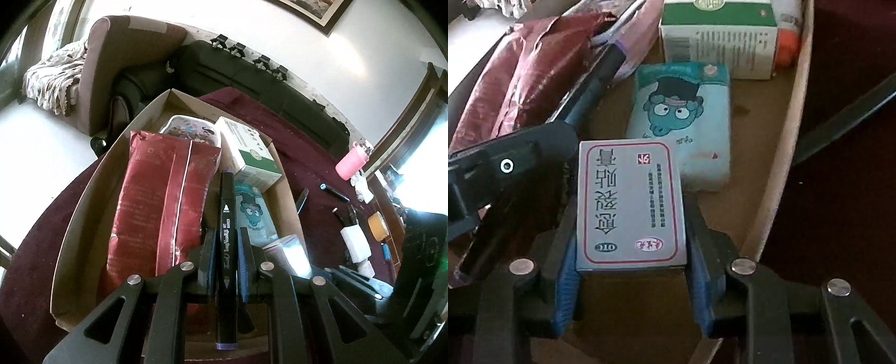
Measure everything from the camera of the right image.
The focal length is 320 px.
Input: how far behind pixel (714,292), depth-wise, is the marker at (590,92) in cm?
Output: About 6.8cm
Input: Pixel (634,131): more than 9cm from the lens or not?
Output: Yes
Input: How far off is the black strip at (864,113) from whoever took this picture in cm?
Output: About 16.3cm
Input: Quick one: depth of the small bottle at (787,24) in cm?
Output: About 18.0cm
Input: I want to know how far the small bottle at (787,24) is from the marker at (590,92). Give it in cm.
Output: About 13.2cm
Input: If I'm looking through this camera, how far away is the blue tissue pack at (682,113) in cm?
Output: About 16.3cm
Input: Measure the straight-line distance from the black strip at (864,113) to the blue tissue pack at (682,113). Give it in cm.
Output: About 10.8cm
